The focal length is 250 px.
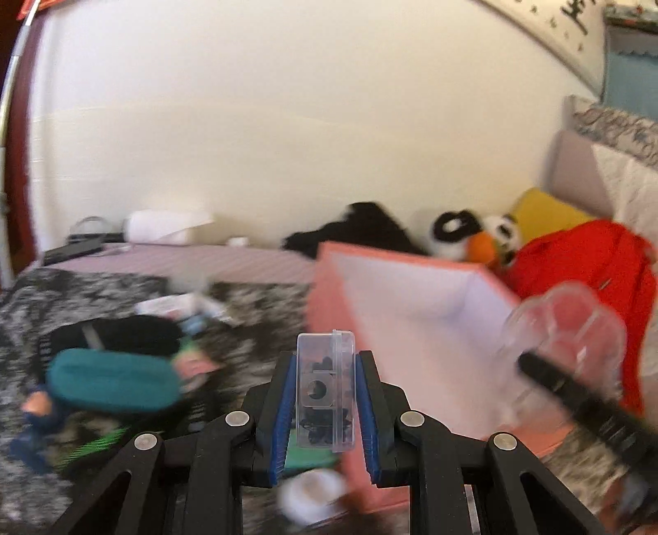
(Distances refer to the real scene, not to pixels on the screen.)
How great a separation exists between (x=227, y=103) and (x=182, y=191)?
0.750ft

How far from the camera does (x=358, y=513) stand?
0.665 feet

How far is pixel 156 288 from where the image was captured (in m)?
0.423

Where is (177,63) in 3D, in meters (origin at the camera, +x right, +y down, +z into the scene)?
(-0.330, -0.474, 0.438)

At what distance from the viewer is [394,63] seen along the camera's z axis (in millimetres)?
546

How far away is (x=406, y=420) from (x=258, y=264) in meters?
0.509

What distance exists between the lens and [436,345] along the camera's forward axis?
0.482 m

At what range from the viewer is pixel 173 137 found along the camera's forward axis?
524 millimetres

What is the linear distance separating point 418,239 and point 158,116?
0.768 m

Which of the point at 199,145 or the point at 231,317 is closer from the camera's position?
the point at 231,317

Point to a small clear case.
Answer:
[326,389]

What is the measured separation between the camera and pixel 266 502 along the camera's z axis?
204mm

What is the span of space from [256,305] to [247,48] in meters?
0.553

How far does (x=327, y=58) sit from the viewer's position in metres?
0.516

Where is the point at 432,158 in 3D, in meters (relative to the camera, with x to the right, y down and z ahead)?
(0.291, -0.325, 0.698)

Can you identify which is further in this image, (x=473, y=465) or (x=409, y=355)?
(x=409, y=355)

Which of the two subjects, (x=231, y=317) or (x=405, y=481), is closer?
(x=405, y=481)

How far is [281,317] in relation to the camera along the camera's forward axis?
17.07 inches
